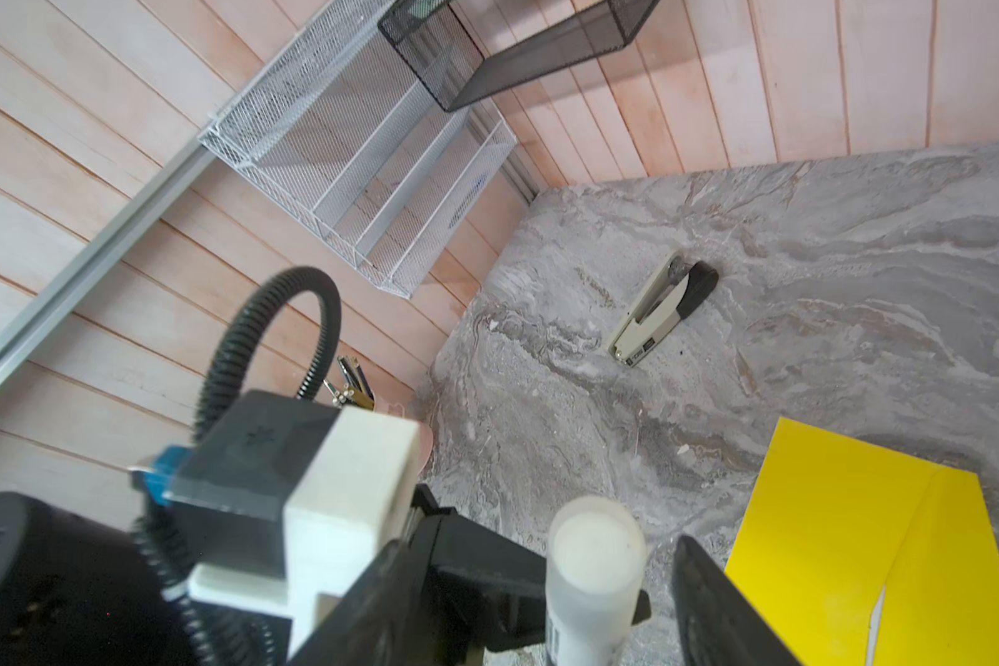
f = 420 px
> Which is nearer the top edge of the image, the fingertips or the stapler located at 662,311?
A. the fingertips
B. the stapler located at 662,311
B.
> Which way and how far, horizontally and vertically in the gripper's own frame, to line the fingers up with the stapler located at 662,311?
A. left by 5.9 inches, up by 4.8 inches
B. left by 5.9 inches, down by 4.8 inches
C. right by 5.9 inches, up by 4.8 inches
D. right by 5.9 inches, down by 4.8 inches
D.
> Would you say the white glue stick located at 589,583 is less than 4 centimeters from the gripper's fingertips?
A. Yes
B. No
A.
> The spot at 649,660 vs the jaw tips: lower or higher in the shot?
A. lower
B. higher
A.
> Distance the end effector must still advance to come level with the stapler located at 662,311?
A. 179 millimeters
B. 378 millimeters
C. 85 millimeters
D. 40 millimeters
B.
